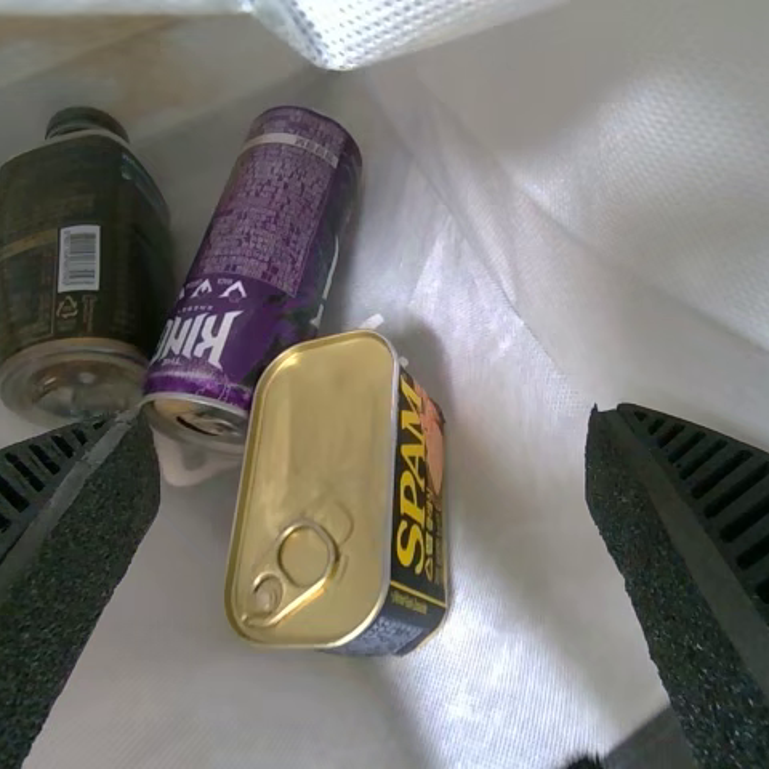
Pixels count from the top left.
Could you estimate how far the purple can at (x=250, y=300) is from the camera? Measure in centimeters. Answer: 23.6 centimeters
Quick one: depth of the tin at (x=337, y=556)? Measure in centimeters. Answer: 18.6 centimeters
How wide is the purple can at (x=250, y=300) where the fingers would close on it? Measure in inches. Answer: 2.2 inches
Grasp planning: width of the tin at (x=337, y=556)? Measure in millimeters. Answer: 68 millimeters
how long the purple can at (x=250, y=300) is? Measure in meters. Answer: 0.155 meters
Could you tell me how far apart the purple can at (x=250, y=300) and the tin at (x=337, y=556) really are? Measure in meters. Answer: 0.104 meters
